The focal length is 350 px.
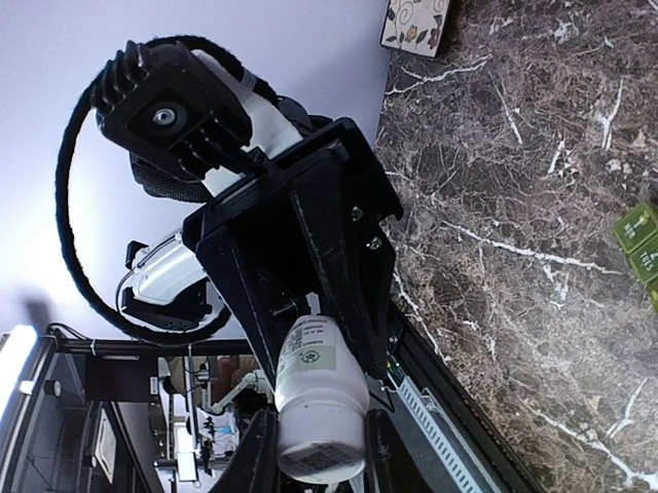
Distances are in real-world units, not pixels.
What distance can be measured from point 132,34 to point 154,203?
0.344 meters

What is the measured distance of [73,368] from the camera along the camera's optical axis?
149.95 inches

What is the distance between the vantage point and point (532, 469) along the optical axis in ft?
0.971

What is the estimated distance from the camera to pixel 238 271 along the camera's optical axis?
13.5cm

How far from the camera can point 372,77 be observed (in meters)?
0.668

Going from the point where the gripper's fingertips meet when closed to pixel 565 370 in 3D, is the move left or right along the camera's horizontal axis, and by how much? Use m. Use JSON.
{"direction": "right", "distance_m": 0.250}

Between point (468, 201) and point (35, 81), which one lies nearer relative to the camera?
point (468, 201)

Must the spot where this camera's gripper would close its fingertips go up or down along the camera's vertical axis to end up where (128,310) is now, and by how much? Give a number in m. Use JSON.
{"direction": "down", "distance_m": 0.023}

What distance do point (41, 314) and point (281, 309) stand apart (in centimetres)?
84.4

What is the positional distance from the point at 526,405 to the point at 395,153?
1.534ft

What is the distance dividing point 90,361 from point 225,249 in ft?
3.091

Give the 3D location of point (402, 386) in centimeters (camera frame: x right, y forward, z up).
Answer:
(14.4, 56.7, -24.1)

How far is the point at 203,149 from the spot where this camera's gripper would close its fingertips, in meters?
0.098

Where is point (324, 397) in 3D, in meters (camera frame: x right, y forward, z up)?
(0.001, 0.089, -0.040)

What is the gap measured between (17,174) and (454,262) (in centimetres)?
83.6

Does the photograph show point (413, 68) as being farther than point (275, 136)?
Yes

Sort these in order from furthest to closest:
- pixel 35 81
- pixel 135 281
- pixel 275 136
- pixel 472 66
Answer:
pixel 35 81 → pixel 472 66 → pixel 135 281 → pixel 275 136

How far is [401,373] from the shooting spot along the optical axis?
0.577 meters

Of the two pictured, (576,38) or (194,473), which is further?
(194,473)

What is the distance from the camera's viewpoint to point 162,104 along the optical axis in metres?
0.095

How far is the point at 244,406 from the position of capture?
336.9 centimetres

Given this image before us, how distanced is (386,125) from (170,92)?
61.5 cm

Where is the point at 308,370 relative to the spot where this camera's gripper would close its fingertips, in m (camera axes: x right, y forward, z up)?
(-0.003, 0.004, 0.017)

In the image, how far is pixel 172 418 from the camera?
11.623 ft

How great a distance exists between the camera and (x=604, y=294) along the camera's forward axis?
0.251 m

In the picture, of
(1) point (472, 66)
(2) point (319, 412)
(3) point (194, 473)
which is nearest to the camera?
(2) point (319, 412)

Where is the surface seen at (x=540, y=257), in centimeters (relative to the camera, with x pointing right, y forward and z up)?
(23.7, 32.8, -1.0)
